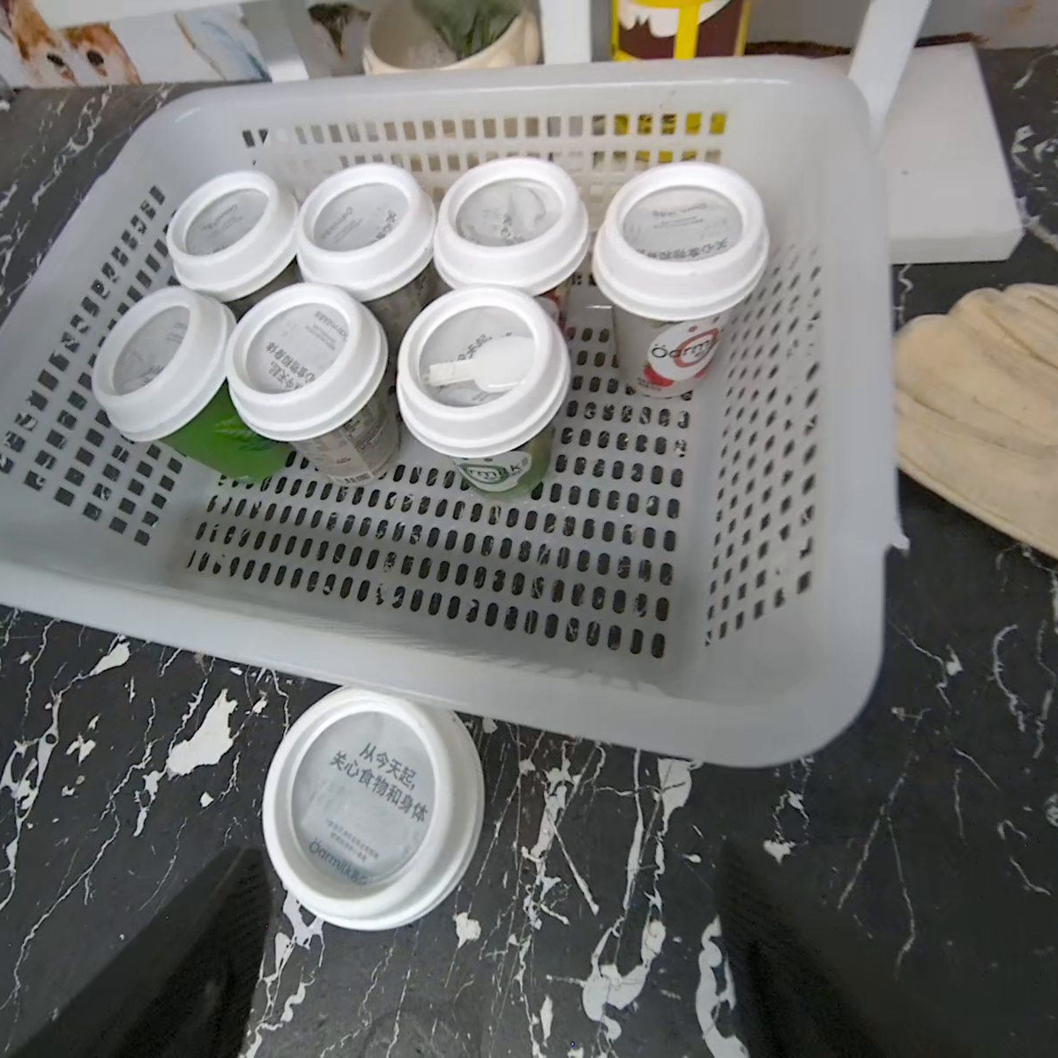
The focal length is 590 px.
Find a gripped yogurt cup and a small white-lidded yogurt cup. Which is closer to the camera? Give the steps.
Gripped yogurt cup: at (680, 240), depth ~ 25.5 cm
Small white-lidded yogurt cup: at (374, 780), depth ~ 19.8 cm
Depths: 19.8 < 25.5
Closer to the camera: small white-lidded yogurt cup
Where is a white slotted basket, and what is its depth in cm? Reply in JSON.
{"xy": [656, 607], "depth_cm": 27.1}
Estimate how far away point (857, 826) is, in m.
0.226
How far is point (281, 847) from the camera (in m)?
0.181
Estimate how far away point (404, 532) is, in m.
0.304
